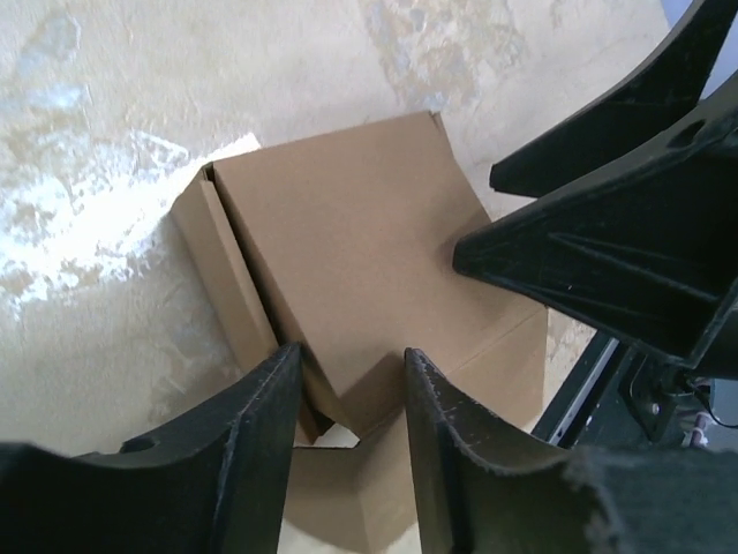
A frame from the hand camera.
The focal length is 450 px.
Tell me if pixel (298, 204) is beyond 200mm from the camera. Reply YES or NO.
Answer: NO
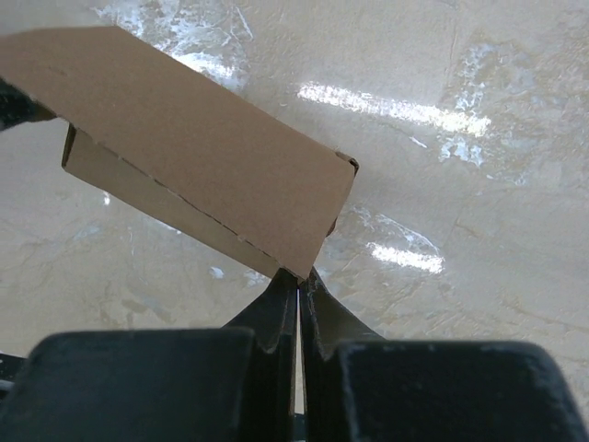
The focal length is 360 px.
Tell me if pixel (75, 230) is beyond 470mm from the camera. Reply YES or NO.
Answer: NO
